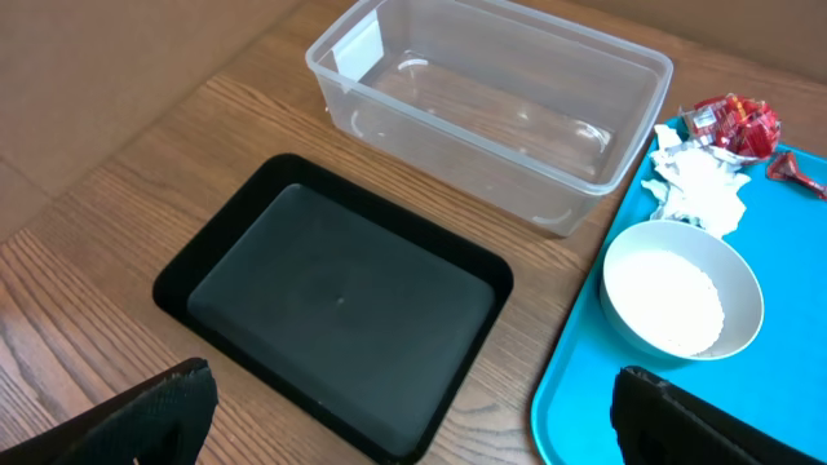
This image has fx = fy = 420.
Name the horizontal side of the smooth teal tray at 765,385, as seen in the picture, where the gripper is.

left

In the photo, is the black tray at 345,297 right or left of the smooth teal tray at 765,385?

left

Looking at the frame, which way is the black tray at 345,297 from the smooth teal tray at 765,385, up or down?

up

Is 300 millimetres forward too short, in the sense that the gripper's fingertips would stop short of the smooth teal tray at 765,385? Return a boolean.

false

